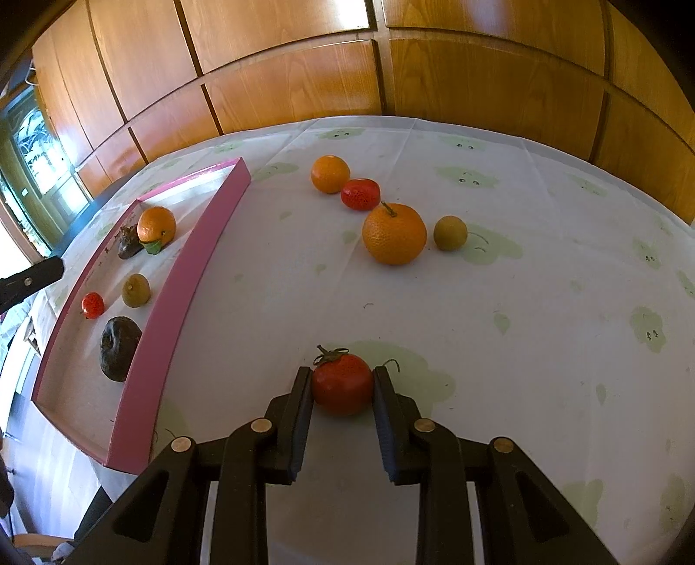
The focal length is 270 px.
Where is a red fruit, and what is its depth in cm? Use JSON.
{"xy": [361, 193], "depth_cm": 19.5}
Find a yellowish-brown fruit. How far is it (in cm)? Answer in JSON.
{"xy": [136, 291], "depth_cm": 16.6}
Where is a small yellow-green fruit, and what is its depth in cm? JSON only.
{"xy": [449, 233], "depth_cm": 16.1}
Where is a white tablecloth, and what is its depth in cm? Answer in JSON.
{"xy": [498, 305], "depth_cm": 14.3}
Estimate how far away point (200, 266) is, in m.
0.183
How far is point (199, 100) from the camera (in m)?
0.413
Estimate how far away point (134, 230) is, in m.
0.217
